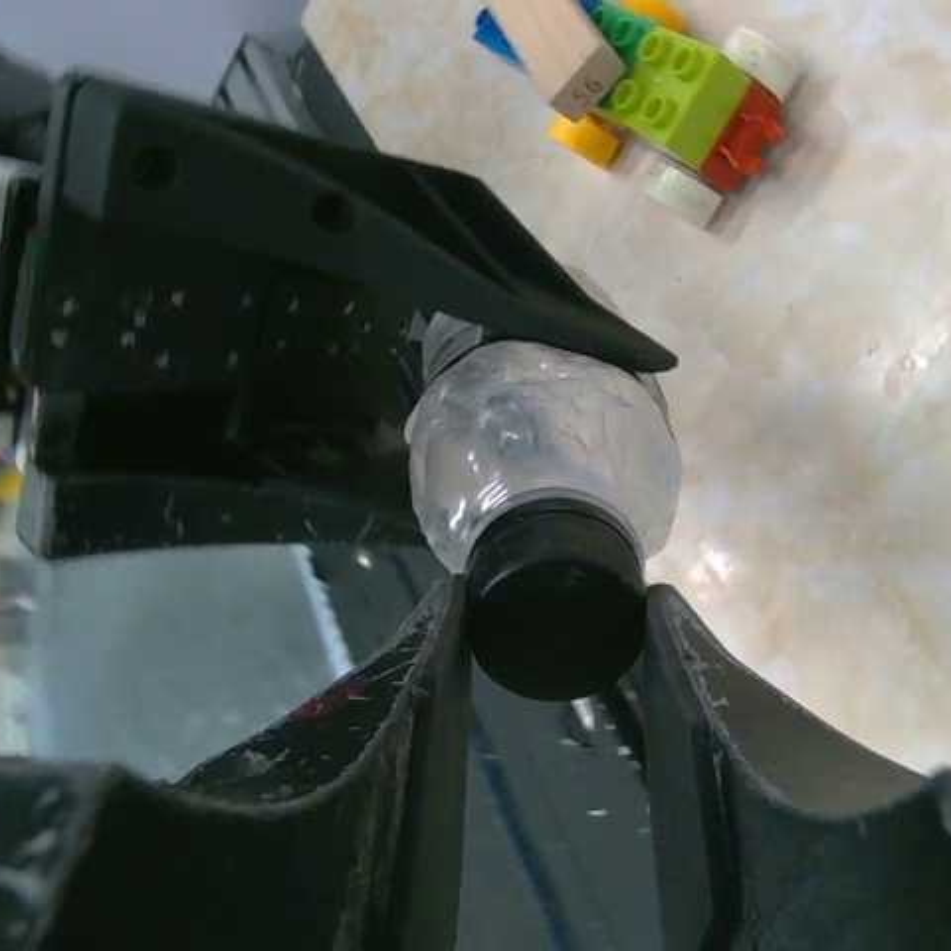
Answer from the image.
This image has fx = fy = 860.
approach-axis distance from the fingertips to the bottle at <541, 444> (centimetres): 2.7
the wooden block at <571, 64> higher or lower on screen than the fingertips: higher
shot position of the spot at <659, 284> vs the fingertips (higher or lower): higher
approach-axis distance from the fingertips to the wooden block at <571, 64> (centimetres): 19.4
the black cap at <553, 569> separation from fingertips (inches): 0.8
